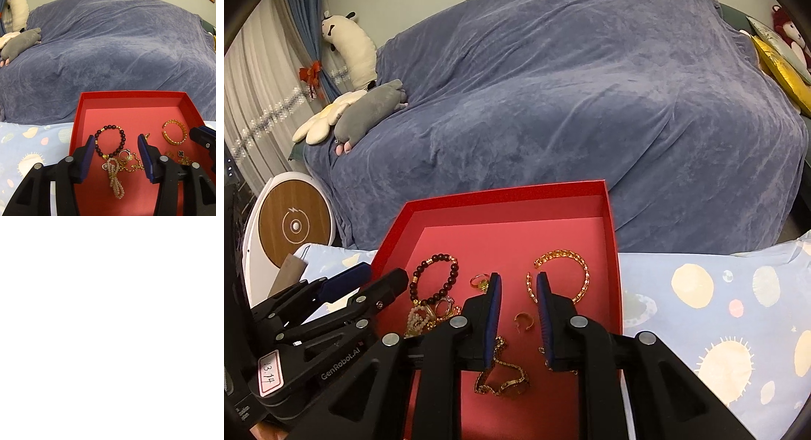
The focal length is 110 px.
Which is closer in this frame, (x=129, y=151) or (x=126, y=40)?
(x=129, y=151)

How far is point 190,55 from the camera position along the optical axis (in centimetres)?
55.4

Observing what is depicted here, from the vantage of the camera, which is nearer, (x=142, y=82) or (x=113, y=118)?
(x=113, y=118)

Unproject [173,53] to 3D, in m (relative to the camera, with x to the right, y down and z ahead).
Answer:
(0.405, -0.351, 0.552)

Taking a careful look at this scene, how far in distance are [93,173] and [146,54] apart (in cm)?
57.7

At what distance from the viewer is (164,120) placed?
0.221m

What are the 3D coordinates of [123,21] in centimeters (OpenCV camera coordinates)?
(10.7, -69.1, 68.2)

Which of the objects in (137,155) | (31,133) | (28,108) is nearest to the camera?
(137,155)

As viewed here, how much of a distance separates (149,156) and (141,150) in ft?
0.060

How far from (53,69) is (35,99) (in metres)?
0.268

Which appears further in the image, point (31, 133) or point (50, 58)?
point (50, 58)

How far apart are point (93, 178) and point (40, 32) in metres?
1.185

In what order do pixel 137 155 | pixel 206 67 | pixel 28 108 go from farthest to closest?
1. pixel 28 108
2. pixel 206 67
3. pixel 137 155

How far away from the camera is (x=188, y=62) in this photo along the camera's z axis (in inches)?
20.21

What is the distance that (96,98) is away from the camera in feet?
0.745

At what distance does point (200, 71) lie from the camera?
0.509m

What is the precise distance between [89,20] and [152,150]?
3.189 feet

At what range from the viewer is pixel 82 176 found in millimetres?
67

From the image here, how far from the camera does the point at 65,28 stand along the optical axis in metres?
0.729

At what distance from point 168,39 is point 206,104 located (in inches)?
23.86

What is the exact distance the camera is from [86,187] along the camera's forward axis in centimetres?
14.0

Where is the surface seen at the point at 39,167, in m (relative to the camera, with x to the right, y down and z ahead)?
(-0.054, 0.044, 0.064)

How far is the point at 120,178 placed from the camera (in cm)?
15.0
